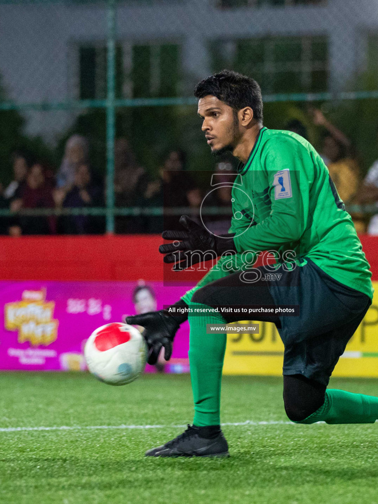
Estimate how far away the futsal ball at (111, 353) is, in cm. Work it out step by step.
Edge pixels: (84, 353), (146, 353)
Physical size ≈ 26.7 cm
Size in the image = 146 − 84 = 62 px
Focal length ≈ 1720 px
Distance from the camera = focal length × physical size / size in the image = 1720 × 26.7 / 62 = 740.7 cm
